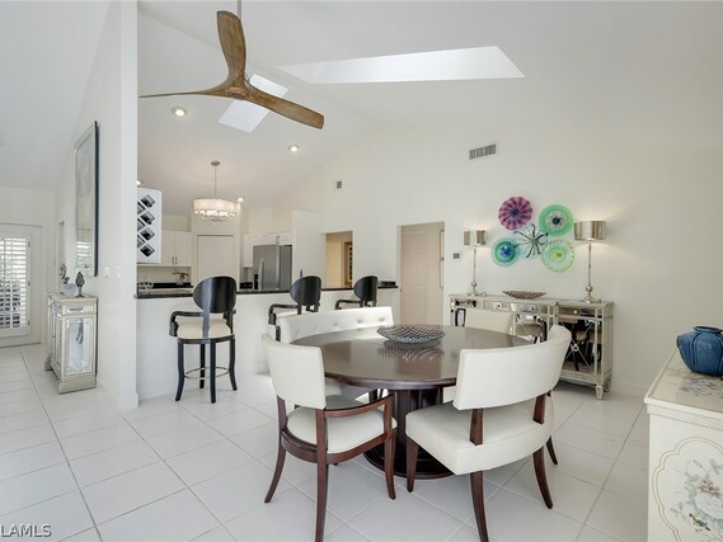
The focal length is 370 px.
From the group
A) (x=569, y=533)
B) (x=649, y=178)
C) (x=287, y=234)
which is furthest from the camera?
(x=287, y=234)

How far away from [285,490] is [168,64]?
4472 millimetres

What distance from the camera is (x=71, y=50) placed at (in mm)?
3831

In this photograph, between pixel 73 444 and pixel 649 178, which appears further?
pixel 649 178

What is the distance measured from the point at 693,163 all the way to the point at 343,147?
4826 millimetres

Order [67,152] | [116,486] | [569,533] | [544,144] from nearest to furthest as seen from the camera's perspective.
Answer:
1. [569,533]
2. [116,486]
3. [544,144]
4. [67,152]

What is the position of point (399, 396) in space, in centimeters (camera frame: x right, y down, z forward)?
(24, 78, 228)

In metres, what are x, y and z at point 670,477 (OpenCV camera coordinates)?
(1.20, 0.80, 1.41)

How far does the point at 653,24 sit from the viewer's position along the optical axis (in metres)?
2.09

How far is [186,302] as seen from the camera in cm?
377

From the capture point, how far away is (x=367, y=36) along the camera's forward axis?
297cm

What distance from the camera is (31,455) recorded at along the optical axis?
2398 millimetres

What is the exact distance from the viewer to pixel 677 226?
3.40 m

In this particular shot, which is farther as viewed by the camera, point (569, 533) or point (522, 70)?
point (522, 70)

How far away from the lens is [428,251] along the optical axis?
615 cm

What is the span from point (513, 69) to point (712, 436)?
2.88 meters

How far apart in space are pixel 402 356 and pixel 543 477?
941 millimetres

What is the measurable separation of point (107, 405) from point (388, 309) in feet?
8.63

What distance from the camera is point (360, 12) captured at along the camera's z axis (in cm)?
270

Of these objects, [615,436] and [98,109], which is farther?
[98,109]

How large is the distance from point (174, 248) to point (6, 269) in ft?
8.01

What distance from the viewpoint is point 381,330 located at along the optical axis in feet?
8.36

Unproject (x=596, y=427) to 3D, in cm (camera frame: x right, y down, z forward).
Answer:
(186, 124, 287)
